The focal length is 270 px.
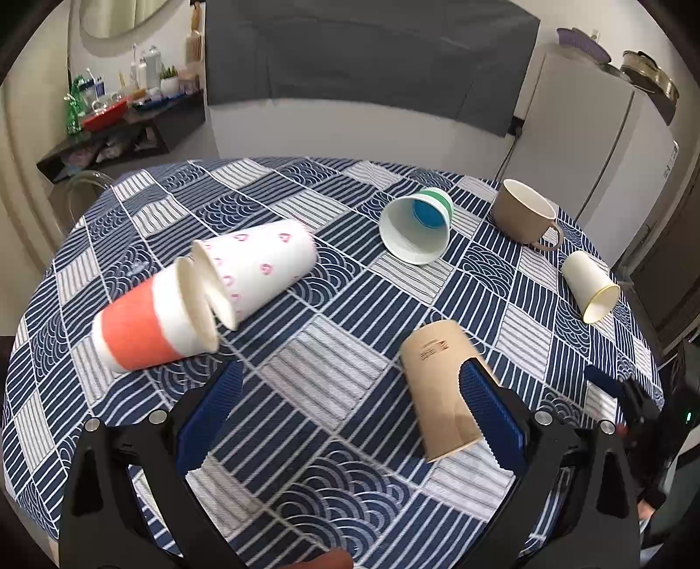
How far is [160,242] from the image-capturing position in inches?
10.21

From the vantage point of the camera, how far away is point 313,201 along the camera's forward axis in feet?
1.118

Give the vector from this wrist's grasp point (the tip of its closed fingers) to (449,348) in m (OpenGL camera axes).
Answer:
(0.066, -0.006, -0.033)

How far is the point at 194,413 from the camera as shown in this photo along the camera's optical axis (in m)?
0.069

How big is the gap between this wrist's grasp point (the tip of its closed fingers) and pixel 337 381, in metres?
0.075

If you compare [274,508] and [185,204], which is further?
[185,204]

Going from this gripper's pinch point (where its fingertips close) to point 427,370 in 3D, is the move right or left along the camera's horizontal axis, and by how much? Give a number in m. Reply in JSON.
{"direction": "right", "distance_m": 0.050}

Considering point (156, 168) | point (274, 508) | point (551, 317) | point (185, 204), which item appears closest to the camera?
point (274, 508)

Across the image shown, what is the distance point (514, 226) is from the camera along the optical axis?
1.093ft

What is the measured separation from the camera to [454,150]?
0.927 metres

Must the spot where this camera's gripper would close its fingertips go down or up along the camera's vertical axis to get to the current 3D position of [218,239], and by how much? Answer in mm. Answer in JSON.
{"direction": "up", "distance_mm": 68}

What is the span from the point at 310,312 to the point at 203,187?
0.271 meters

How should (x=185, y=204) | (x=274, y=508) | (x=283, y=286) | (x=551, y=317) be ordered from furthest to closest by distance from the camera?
(x=185, y=204), (x=551, y=317), (x=283, y=286), (x=274, y=508)

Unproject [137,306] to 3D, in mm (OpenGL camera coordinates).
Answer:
(-141, -14, -139)

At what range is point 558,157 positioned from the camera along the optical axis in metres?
0.665

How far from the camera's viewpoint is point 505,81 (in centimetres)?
67.3

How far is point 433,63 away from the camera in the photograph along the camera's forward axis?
65.0cm

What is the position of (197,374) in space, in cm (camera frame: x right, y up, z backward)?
(-11.8, -7.0, -17.9)

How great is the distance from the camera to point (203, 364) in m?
0.185

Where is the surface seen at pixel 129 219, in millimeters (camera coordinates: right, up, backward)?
(-311, 94, -280)

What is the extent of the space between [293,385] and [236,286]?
0.083 m

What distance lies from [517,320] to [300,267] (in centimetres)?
23.6

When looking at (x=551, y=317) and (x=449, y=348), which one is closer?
(x=449, y=348)

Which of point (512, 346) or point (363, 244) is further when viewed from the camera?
point (363, 244)

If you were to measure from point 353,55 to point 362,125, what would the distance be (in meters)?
0.271

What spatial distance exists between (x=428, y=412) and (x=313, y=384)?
3.40 inches

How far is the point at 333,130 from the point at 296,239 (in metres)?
0.817
